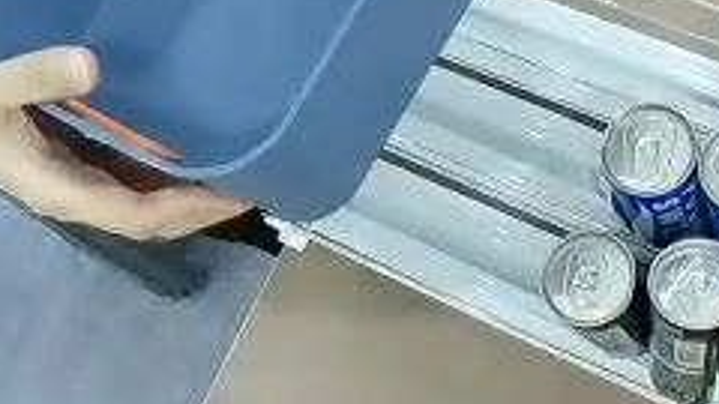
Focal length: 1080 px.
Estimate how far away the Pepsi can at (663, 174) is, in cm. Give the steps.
Actual size ≈ 4.8 cm
Edge pixels: (605, 181), (697, 170)
Size in pixels = √((697 − 605)² + (181 − 170)²) = 93 px
Distance = focal length × actual size ÷ size in pixels = 1080 × 4.8 ÷ 93 = 55.7 cm
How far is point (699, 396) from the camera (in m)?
0.602
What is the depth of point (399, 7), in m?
0.437
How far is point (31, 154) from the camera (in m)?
0.448
